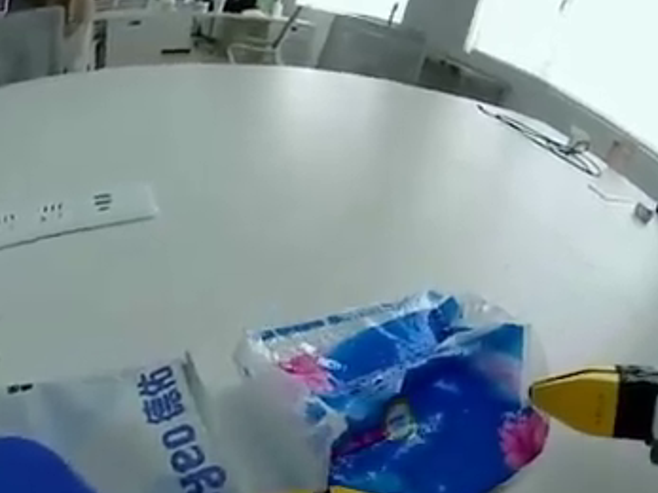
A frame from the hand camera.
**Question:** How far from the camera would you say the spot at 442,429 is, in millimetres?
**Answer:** About 149 mm.

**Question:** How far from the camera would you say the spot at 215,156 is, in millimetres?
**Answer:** About 381 mm.

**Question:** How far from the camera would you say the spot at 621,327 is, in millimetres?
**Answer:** About 315 mm.

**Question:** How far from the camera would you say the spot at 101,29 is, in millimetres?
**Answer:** About 2106 mm.

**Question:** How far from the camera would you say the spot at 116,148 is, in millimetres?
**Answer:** About 360 mm.

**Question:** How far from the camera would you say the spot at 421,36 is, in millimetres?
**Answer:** About 1665 mm.

